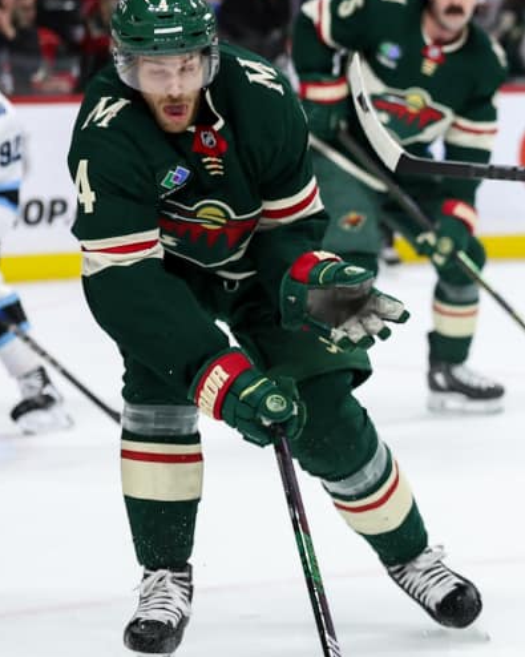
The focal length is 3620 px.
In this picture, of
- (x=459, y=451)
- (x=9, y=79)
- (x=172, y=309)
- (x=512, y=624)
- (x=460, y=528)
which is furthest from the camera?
(x=9, y=79)

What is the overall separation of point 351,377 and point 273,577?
43.4 inches

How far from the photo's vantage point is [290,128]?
5.15 metres

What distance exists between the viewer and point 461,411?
31.3 feet

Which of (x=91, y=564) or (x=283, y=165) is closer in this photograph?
(x=283, y=165)

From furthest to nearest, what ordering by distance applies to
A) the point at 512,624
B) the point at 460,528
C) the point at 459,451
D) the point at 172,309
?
the point at 459,451 → the point at 460,528 → the point at 512,624 → the point at 172,309

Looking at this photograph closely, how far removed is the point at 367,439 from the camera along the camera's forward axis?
543 cm

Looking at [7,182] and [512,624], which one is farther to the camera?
[7,182]

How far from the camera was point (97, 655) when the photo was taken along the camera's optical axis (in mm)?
5630

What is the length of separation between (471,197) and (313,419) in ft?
13.9

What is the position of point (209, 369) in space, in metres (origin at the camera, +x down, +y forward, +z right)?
(0.05, 4.79, -0.07)

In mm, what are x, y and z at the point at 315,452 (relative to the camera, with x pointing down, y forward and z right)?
(183, 5339, 78)

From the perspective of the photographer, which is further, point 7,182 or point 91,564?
point 7,182

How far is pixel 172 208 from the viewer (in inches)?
204

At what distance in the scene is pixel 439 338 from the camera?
9.64m

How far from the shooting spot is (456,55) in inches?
371

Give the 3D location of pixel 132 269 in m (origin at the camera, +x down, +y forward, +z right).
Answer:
(-0.08, 4.92, -0.18)

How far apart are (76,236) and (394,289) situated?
865 centimetres

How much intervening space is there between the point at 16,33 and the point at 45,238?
859 mm

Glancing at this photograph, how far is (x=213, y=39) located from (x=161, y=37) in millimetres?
150

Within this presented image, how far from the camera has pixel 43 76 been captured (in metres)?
14.7

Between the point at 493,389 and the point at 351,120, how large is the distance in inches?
31.9

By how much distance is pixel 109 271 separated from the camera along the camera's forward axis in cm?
495
